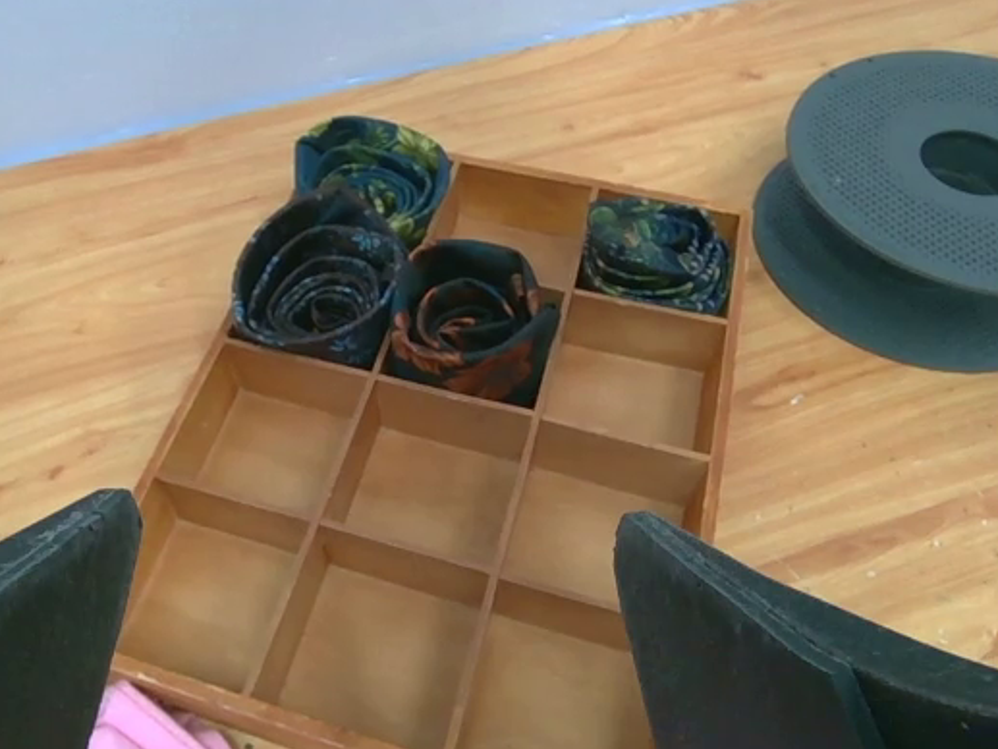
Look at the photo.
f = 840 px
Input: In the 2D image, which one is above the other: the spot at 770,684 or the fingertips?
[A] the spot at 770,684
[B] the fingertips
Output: [B] the fingertips
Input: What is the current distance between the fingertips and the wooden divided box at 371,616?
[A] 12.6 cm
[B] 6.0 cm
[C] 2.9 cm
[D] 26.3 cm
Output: [D] 26.3 cm
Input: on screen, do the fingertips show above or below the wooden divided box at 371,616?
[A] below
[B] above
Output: [B] above
